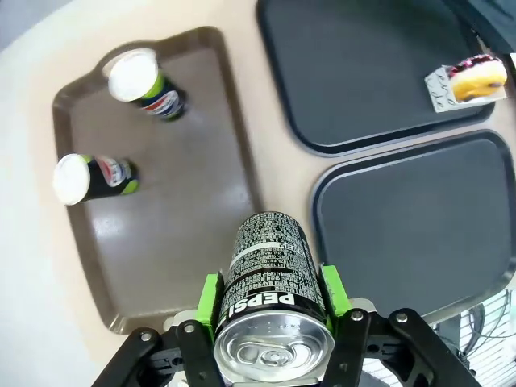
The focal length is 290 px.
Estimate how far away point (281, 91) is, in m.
0.35
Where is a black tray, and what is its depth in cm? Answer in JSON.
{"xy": [414, 222], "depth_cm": 36.3}
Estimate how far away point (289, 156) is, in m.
0.36
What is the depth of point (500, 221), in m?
0.36
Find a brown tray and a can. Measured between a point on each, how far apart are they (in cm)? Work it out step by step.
Brown tray: pixel (149, 243), depth ~ 38.3 cm
Can: pixel (272, 336), depth ~ 9.9 cm
Gap across the image ~ 16.3 cm
Depth gap = 38.3 - 9.9 = 28.4 cm
Total distance = sqrt(gap across the image**2 + depth gap**2) = sqrt(16.3**2 + 28.4**2) = 32.7 cm
